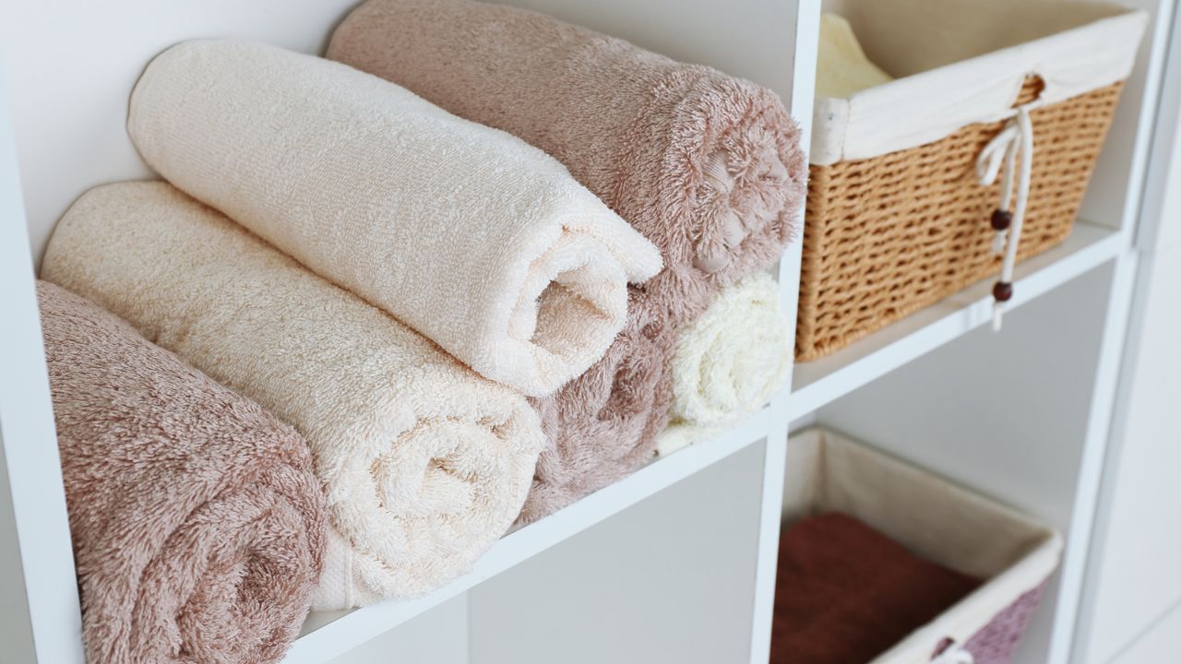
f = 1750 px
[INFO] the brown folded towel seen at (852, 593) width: 0.176 meters
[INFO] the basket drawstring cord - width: 0.034 meters
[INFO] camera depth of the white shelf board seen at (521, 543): 0.920 meters
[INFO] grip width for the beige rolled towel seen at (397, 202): 0.103 meters
